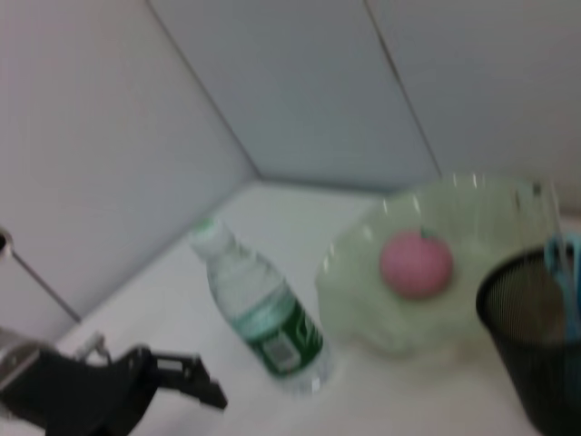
What's the bottle at (264, 313)'s width?
[A] 7.2 inches [B] 2.2 inches [C] 4.9 inches [D] 3.3 inches
Answer:
B
